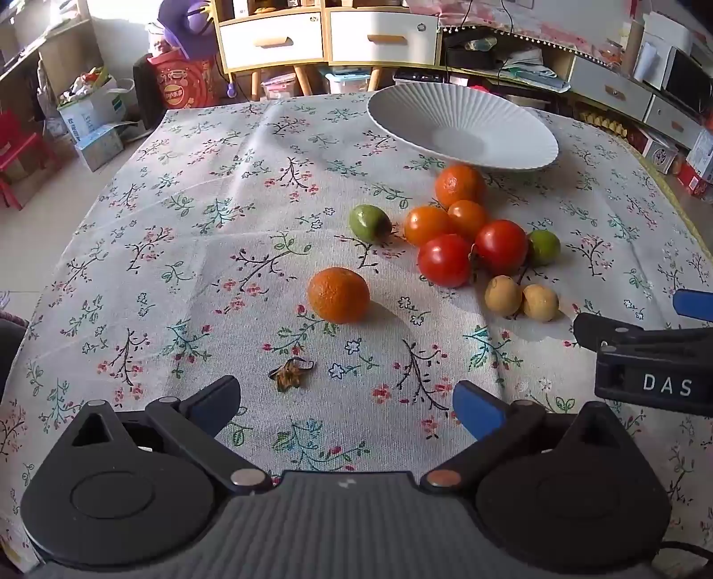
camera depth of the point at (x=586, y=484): 0.05 m
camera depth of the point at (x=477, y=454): 0.07 m
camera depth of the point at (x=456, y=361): 0.19 m
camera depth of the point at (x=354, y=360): 0.19 m
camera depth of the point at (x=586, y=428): 0.07 m
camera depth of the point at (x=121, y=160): 1.01 m
